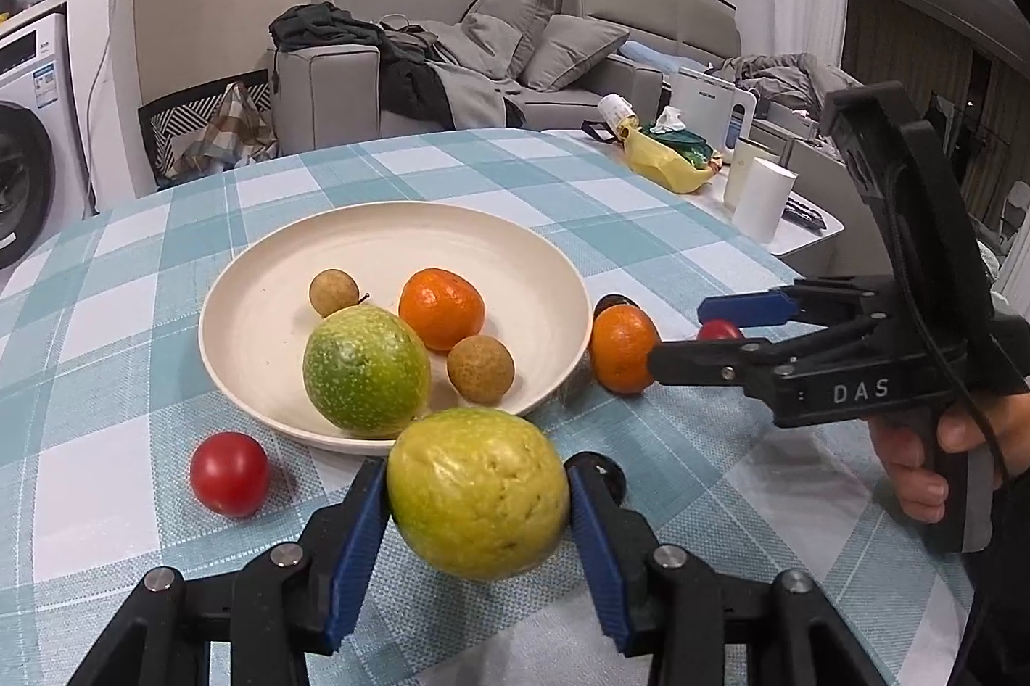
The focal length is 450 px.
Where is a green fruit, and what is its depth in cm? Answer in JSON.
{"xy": [368, 370], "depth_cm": 15.5}
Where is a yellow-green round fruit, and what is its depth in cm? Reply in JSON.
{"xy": [479, 494], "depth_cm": 9.7}
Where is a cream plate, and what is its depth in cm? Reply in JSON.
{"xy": [236, 304], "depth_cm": 23.1}
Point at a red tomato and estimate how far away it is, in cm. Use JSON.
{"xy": [230, 482], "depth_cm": 13.9}
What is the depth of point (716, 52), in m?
2.439
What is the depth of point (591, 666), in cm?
11.9
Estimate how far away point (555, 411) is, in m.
0.207
